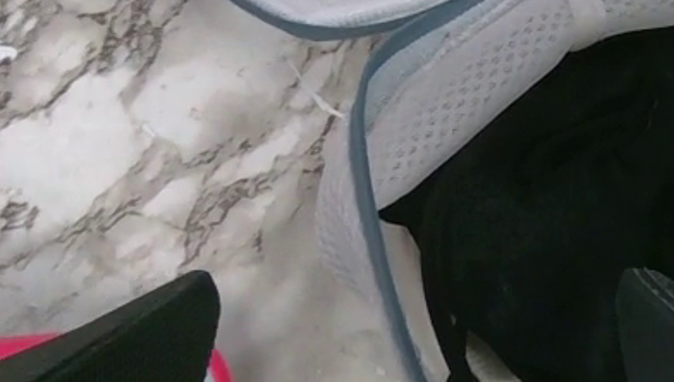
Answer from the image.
Operator: Depth comparison between pixel <427, 315> and pixel <114, 224>: which is farther?
Robot: Pixel <114, 224> is further away.
Operator: Has pixel <525, 212> got more than 0.12 metres of space between it and the camera?
Robot: Yes.
Operator: What is the distance between the camera and pixel <294, 36>?
Robot: It's about 0.284 metres away.
Operator: Need depth of pixel <179, 174> from the camera.
Robot: Depth: 0.285 metres.
Operator: How far is pixel <525, 212> away from pixel <604, 362>?
Robot: It comes to 0.048 metres.
Operator: Please report the distance between the lens and pixel <604, 362>.
Robot: 0.185 metres from the camera.
Operator: How far is pixel <652, 67> from where the picture was taken?
Robot: It's 0.208 metres away.
